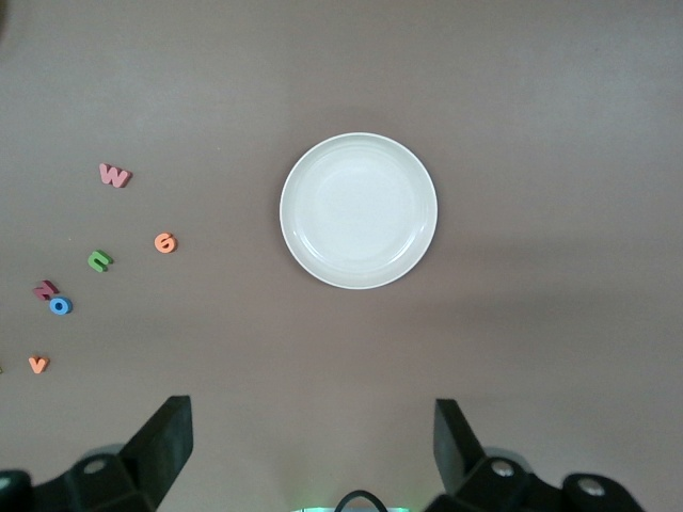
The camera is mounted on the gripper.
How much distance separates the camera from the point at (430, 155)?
Around 52.7 centimeters.
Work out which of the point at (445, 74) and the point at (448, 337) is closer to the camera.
The point at (445, 74).
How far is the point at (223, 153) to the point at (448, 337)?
Around 39.5 centimeters.
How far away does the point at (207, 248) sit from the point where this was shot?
Around 55.6 centimeters.
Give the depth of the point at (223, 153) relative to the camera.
Around 52.7 centimeters.
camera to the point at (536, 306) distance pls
Around 57.3 centimeters.
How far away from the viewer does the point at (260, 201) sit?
Around 54.1 centimeters.
